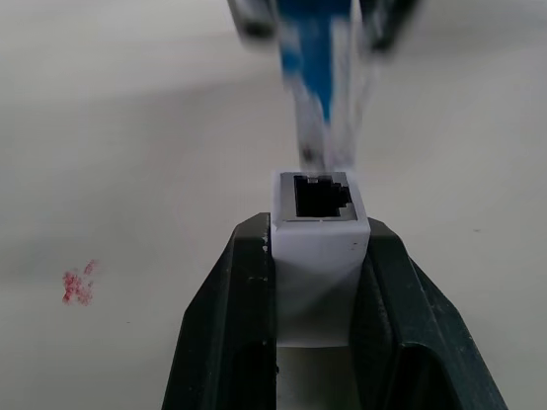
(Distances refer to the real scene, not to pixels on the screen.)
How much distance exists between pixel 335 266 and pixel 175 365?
1.27 inches

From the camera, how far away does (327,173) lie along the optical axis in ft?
0.274

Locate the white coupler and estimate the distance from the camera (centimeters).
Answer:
(316, 240), 6.9 centimeters

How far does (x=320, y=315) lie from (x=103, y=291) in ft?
0.207

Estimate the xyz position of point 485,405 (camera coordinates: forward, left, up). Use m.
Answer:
(0.054, -0.029, -0.028)

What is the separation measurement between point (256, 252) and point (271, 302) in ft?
0.036

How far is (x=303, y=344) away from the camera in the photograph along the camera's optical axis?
0.084 meters

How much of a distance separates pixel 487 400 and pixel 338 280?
0.096 feet

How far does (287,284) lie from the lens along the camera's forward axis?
0.074m

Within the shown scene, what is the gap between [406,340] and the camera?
0.059 m

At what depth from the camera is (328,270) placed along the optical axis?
7.3 cm

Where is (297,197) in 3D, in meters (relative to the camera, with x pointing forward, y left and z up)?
(0.083, -0.005, 0.002)

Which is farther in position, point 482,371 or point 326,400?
point 326,400

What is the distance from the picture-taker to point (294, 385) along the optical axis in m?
0.083

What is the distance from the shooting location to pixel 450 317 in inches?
2.54

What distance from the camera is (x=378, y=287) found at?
0.067 m
